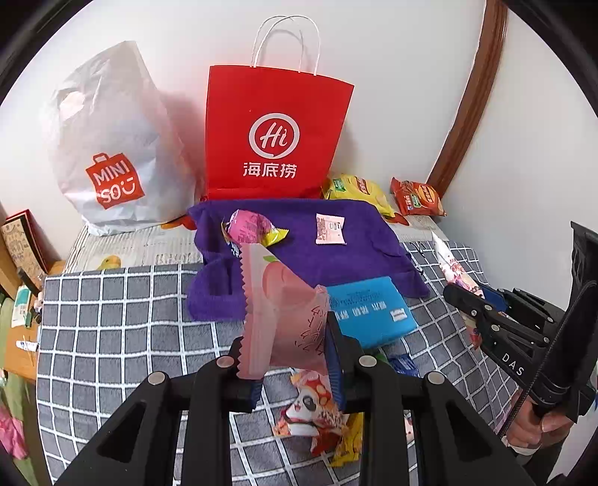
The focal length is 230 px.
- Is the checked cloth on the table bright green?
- No, it's grey and white.
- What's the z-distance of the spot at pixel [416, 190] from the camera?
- About 58.7 centimeters
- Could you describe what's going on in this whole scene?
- Black robotic grippers are working over a table covered with a grey and white checked cloth, and one holds a pink wrapped packet. A purple cloth and various colourful snack packets are spread around, along with a blue box. A red paper bag and a white plastic bag stand at the back against a pale wall.
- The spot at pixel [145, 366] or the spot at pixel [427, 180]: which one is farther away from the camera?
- The spot at pixel [427, 180]
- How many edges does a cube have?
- A cube has twelve edges.
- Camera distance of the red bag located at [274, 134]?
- About 33.8 centimeters
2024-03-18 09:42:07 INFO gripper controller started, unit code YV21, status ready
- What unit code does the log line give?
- The unit code in the log line is YV21.
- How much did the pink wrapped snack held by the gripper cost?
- The photo can't tell.
